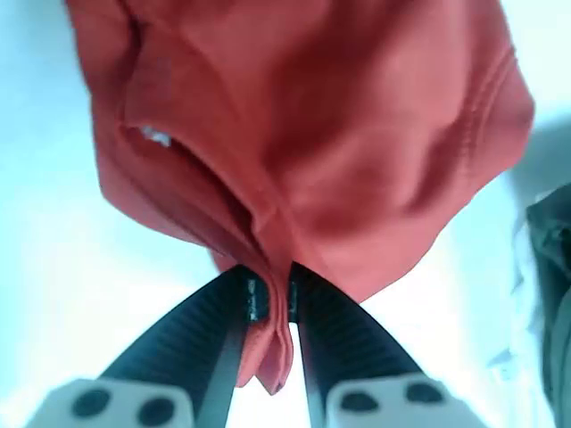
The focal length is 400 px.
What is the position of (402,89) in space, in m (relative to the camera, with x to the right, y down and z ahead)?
(0.047, -0.046, 0.157)

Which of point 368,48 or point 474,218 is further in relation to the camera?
point 474,218

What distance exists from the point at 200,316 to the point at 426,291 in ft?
0.457

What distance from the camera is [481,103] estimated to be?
167 mm

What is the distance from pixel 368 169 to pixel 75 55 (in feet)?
0.375

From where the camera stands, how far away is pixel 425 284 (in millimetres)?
205

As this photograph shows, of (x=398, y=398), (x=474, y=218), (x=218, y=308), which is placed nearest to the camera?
(x=398, y=398)

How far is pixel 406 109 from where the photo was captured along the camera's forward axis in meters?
0.160

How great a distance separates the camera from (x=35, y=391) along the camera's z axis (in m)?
0.179

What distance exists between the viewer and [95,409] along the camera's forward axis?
71mm

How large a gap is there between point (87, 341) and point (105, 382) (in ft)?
0.376

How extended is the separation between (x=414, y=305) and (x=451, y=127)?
92 mm

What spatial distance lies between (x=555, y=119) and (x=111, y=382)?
0.213 meters

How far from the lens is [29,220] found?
157mm

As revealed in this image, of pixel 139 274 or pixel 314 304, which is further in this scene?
pixel 139 274

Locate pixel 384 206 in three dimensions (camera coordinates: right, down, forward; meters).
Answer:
(0.042, -0.001, 0.164)

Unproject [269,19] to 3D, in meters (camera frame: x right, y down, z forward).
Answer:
(-0.004, -0.067, 0.144)

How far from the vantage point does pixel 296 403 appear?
0.690ft

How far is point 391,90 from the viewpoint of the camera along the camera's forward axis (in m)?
0.156

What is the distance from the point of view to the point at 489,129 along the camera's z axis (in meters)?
0.169

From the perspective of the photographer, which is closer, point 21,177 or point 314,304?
point 314,304

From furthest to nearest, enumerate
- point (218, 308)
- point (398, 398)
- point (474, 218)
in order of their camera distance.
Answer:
point (474, 218) > point (218, 308) > point (398, 398)

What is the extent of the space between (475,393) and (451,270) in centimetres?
8.5
